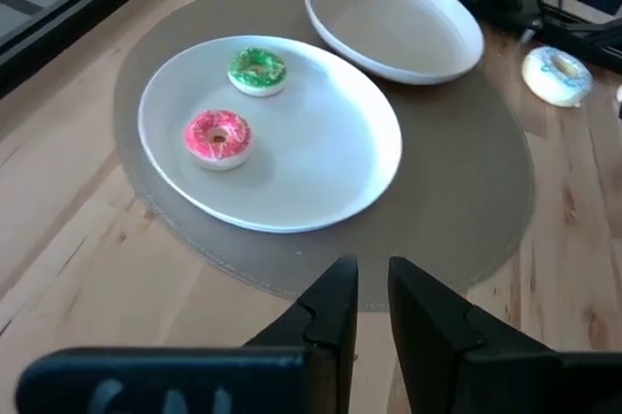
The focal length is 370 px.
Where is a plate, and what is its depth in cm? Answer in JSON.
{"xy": [318, 170], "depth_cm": 30.4}
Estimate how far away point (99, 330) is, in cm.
21.1
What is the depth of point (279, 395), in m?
0.036
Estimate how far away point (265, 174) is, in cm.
29.0
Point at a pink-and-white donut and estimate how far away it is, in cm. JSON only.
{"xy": [219, 131], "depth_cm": 28.3}
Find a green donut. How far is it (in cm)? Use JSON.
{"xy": [257, 69], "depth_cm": 32.2}
